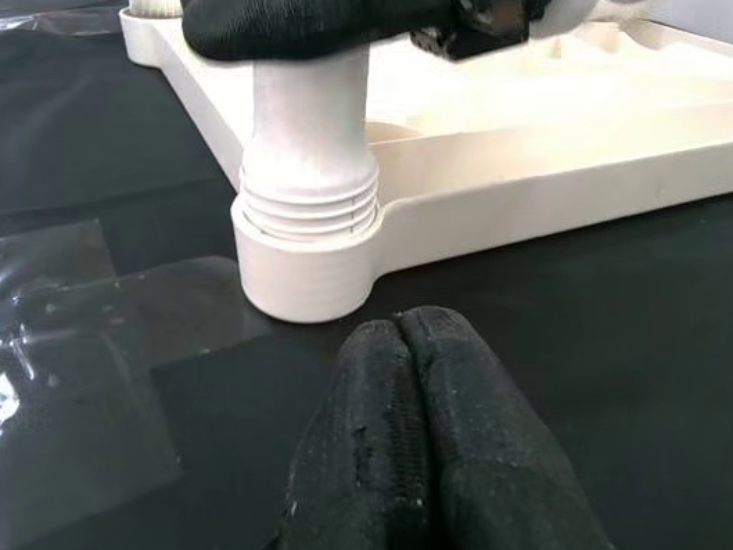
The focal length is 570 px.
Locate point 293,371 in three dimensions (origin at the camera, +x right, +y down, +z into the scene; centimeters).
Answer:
(-2.5, 3.3, 19.4)

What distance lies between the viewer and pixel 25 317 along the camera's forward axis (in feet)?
0.692

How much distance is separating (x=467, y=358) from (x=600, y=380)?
0.153 meters

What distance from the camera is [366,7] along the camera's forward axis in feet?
0.426

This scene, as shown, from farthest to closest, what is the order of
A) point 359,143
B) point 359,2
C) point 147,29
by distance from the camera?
point 147,29 → point 359,143 → point 359,2

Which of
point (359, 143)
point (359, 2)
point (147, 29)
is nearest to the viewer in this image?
point (359, 2)

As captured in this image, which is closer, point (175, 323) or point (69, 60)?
point (175, 323)

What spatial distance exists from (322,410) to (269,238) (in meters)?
0.126

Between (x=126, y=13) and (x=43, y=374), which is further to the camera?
(x=126, y=13)

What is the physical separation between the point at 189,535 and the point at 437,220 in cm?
14.3

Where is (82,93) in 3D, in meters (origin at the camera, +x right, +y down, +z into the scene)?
(-0.194, -0.124, 0.383)

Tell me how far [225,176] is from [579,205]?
0.600 feet

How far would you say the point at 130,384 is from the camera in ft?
0.614

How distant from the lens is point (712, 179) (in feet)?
1.010

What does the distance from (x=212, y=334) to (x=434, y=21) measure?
0.130 m

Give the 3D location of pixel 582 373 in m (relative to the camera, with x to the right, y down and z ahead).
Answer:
(0.080, 0.036, 0.208)

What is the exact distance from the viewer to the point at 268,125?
17.5 cm

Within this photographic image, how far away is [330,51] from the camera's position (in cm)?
13.9

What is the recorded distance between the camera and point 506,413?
66 millimetres

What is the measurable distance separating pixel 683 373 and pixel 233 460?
16.8 centimetres

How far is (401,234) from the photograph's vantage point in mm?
225

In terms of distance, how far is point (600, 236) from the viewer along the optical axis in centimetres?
28.2
